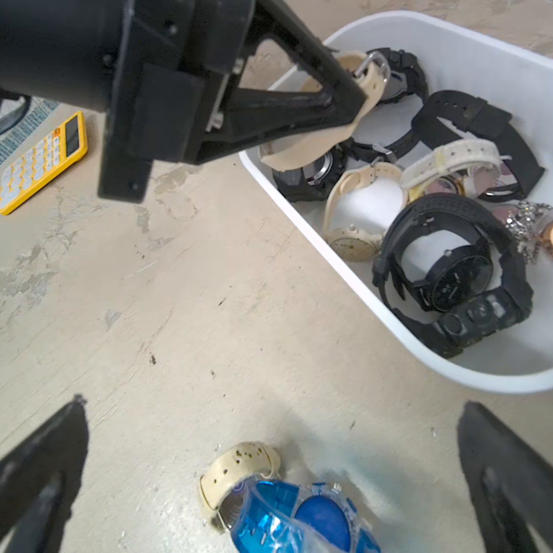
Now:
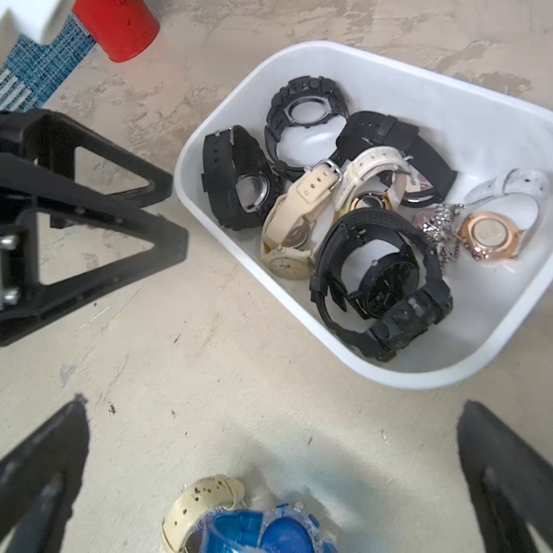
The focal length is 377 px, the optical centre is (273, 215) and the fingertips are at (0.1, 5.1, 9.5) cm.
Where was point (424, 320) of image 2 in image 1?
[502, 321]
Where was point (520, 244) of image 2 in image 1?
out of view
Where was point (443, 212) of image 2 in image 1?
[528, 210]
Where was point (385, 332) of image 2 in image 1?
[456, 326]
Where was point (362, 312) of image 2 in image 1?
[424, 303]
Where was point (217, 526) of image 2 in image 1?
[259, 492]
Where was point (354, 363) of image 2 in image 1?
[419, 351]
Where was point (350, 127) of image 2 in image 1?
[430, 107]
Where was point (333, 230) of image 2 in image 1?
[405, 213]
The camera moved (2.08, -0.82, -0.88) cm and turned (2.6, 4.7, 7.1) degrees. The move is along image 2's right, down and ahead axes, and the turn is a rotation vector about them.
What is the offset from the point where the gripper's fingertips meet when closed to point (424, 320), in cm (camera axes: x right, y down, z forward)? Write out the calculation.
Same point in image 1: (502, 321)
Lens distortion: small
With the camera's turn undone = (502, 321) rotated by (-2.6, -4.7, -7.1) degrees = (476, 308)
Parallax in x = 476 - 424 = 52 px
Pixels from centre = 476 - 273 = 203 px
Depth = (focal length * move right - pixels from centre * move ahead) / parallax = (377 * 2.08 - 203 * (-0.88)) / 52 = (784.16 - (-178.64)) / 52 = 962.8 / 52 = 18.5 cm
Right of the camera: about 7.4 cm
Down from the camera: about 4.8 cm
From the fingertips = (right, down, depth) - fingertips = (7.4, 4.8, 18.5) - (0.1, 5.1, 9.5) = (7.3, -0.3, 9.0) cm
Between the fingers? no
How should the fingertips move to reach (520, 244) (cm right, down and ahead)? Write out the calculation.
Same point in image 1: out of view, so can't triangulate
Depth by eye: about 22.4 cm
Right of the camera = (x - centre x) * depth / focal length = (520 - 273) * 22.4 / 377 = 14.7 cm
Down from the camera = (y - centre y) * depth / focal length = (244 - 215) * 22.4 / 377 = 1.7 cm
From the fingertips = (right, down, depth) - fingertips = (14.7, 1.7, 22.4) - (0.1, 5.1, 9.5) = (14.6, -3.4, 12.9) cm
Between the fingers? no
